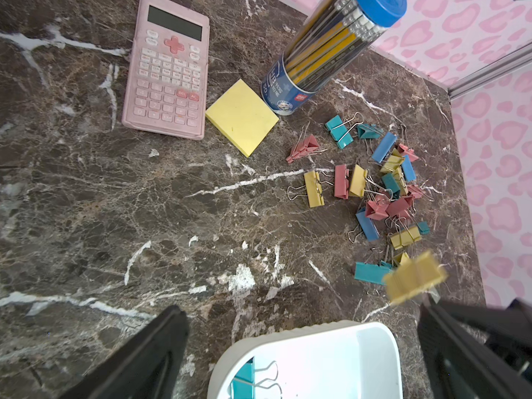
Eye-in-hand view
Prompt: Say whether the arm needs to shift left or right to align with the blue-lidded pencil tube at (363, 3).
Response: right

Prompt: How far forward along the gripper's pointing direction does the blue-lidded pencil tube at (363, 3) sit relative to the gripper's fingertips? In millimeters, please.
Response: 195

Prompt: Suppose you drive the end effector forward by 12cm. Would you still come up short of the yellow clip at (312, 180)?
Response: Yes.

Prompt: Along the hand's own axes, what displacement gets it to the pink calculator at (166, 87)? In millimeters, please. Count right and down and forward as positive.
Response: -157, -49, 234

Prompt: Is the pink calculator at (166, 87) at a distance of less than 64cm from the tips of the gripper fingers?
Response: Yes.

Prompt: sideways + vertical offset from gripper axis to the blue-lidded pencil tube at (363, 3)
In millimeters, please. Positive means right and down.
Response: 53, -119

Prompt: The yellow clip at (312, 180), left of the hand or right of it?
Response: right

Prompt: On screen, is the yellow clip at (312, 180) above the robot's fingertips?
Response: Yes.

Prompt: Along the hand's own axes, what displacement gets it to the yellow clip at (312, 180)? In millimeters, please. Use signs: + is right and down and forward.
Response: 14, 83, 270

